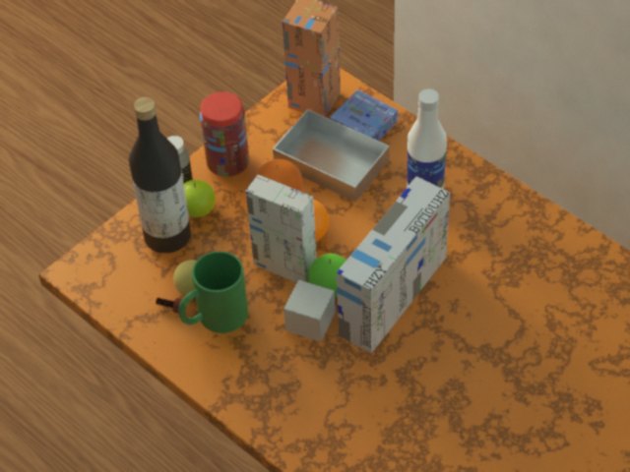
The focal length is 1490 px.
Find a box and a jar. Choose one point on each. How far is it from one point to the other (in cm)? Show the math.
Box: at (312, 56), depth ≈ 242.5 cm
Jar: at (224, 134), depth ≈ 237.0 cm
Difference in the image plane ≈ 19.1 cm
Depth difference = 242.5 − 237.0 = 5.5 cm
Total distance = √(difference in the image plane² + depth difference²) = √(19.1² + 5.5²) = 19.9 cm
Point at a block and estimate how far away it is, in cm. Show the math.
Position in the image: (309, 311)
Edges: (301, 335), (317, 286)
Apparent size = √((317 − 301)² + (335 − 286)²) = 52 px
Physical size ≈ 7.9 cm
Distance from the camera = focal length × physical size ÷ apparent size = 1490 × 7.9 ÷ 52 = 226.4 cm
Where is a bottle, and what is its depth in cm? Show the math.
Position in the image: (427, 143)
Edges: (407, 138), (446, 140)
Apparent size = √((446 − 407)² + (140 − 138)²) = 39 px
Physical size ≈ 5.9 cm
Distance from the camera = focal length × physical size ÷ apparent size = 1490 × 5.9 ÷ 39 = 225.4 cm
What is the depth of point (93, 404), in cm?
329.1
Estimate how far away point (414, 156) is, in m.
2.312
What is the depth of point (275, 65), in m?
3.932
